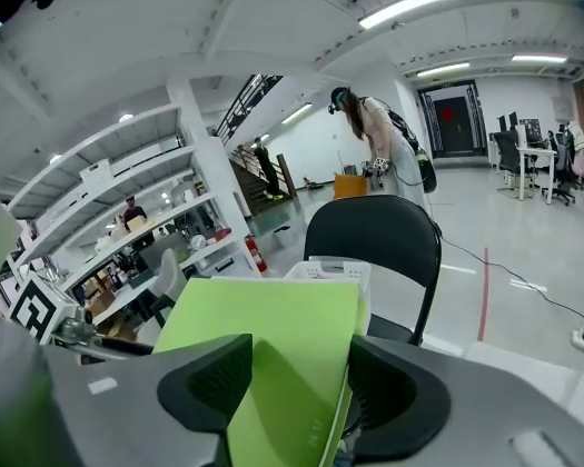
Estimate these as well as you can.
1. Given the point at 326,147 and the point at 273,242, return the one farther from the camera.
The point at 326,147
2. depth check: the point at 336,152 beyond the point at 432,249? (Y/N)
Y
3. depth from camera for the point at 338,204
0.51 m
4. Can you tell if the point at 340,160 is more than 2 m away from the camera? (Y/N)
Y
